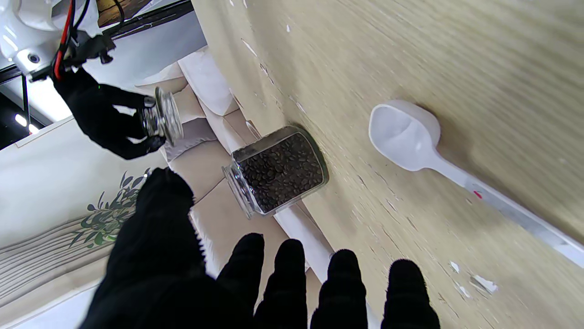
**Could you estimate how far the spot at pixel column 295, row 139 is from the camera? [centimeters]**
About 37 centimeters.

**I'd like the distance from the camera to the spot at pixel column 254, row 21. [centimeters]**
37 centimeters from the camera.

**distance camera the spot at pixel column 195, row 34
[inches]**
88 inches or so.

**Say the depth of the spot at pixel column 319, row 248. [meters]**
Roughly 0.66 meters from the viewpoint.

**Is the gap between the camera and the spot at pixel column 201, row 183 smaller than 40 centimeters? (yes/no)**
No.

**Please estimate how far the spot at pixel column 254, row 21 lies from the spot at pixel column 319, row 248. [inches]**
Around 21 inches, point to point.

